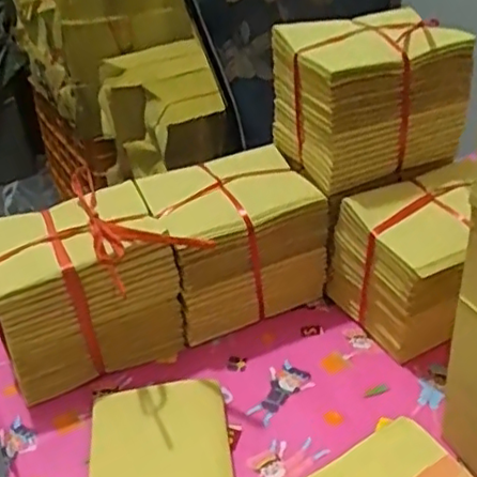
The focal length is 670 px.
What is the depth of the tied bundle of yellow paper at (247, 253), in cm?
70.6
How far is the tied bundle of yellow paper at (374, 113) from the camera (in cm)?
69.5
